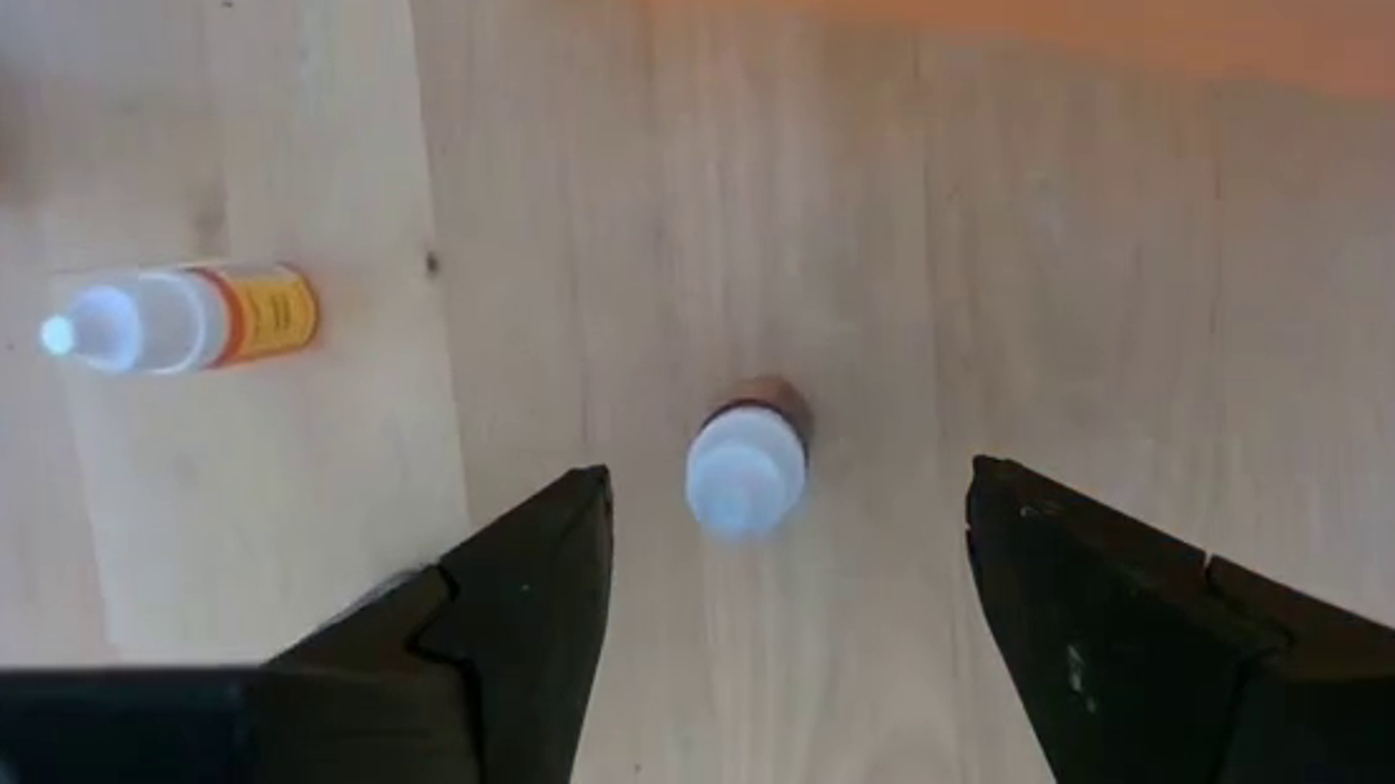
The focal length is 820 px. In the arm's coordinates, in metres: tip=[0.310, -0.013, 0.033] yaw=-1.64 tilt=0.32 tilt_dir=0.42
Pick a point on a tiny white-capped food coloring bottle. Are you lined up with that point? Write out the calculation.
Tiny white-capped food coloring bottle: at (745, 471)
Where the gripper would land: (787, 467)
Gap right in the picture ≈ -0.006 m
Gap up in the picture ≈ 0.000 m
Picture right, in the arm's axes = (cos(yaw), sin(yaw)) = (cos(-1.64), sin(-1.64)) = (-0.069, -0.998)
Picture up, in the arm's axes = (-sin(yaw), cos(yaw)) = (0.998, -0.069)
Move = gap right * picture right + gap up * picture up = -0.006 * (-0.069, -0.998) + 0.000 * (0.998, -0.069) = (0.000, 0.006) m
Goal = tip + move = (0.310, -0.013) + (0.000, 0.006) = (0.310, -0.007) m
Length of the move = sqrt(0.000^2 + 0.006^2) = 0.006 m
Lined up (within 0.02 m)? 0.006 < 0.02, so yes
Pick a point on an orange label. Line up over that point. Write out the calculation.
Orange label: at (272, 312)
Where the gripper would land: (787, 467)
Gap right in the picture ≈ -0.099 m
Gap up in the picture ≈ 0.021 m
Picture right, in the arm's axes = (cos(yaw), sin(yaw)) = (cos(-1.64), sin(-1.64)) = (-0.069, -0.998)
Picture up, in the arm's axes = (-sin(yaw), cos(yaw)) = (0.998, -0.069)
Move = gap right * picture right + gap up * picture up = -0.099 * (-0.069, -0.998) + 0.021 * (0.998, -0.069) = (0.028, 0.097) m
Goal = tip + move = (0.310, -0.013) + (0.028, 0.097) = (0.338, 0.084) m
Length of the move = sqrt(0.028^2 + 0.097^2) = 0.101 m
Already lined up (within 0.02 m)? 0.101 >= 0.02, so no
